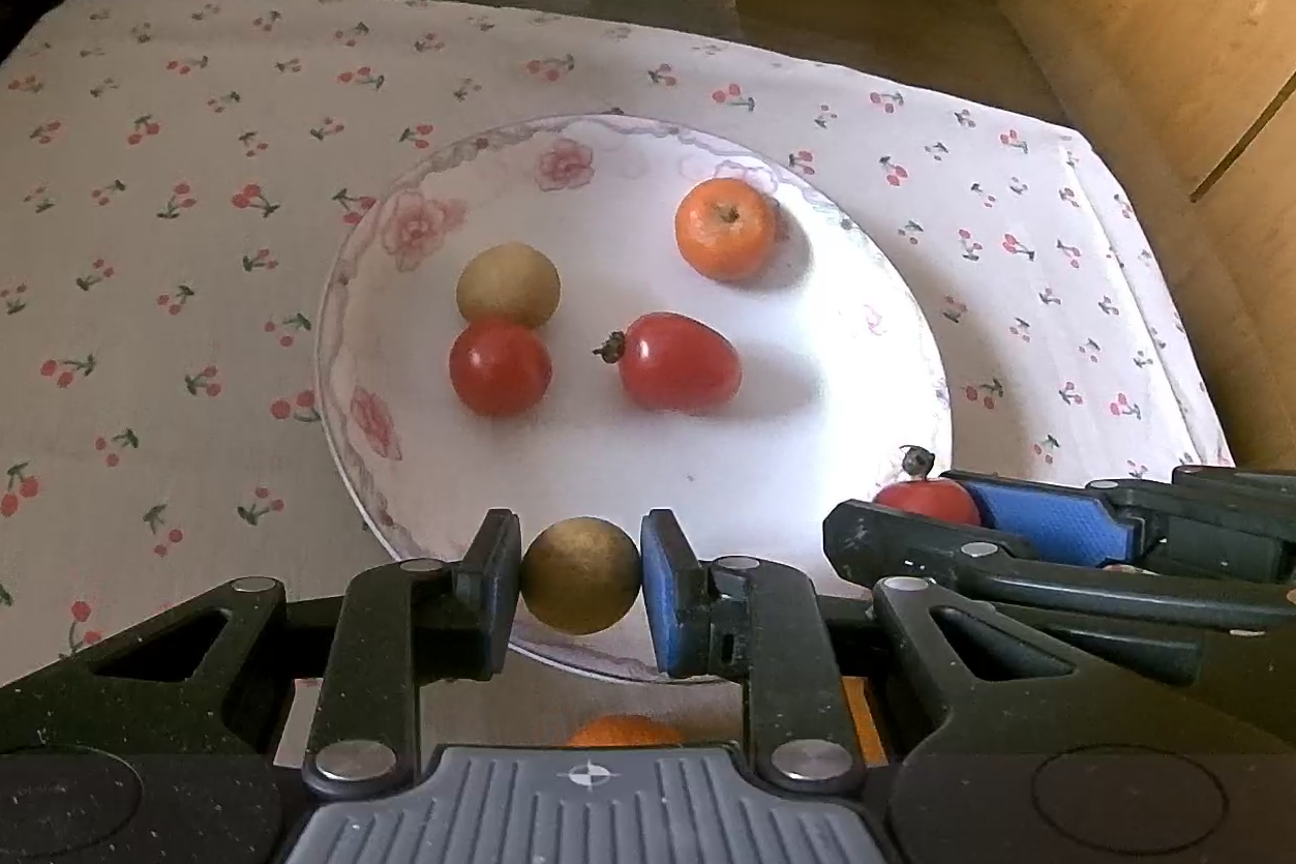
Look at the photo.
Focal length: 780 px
<question>Tearing strips off a print of this image starting at its top, which of the small orange seen at (725,220) or the round red tomato seen at (495,365) is torn away first?
A) the small orange
B) the round red tomato</question>
<answer>A)</answer>
<question>If this photo were converted to a disparity image with closer points shown lighter, which would be darker, the small orange seen at (725,220) or the tan fruit seen at (581,566)?
A) the tan fruit
B) the small orange</question>
<answer>B)</answer>
<question>If this picture were rotated 90 degrees counterclockwise, which of the small orange seen at (725,220) or the tan fruit seen at (581,566) would be further left?
A) the small orange
B) the tan fruit</question>
<answer>A)</answer>
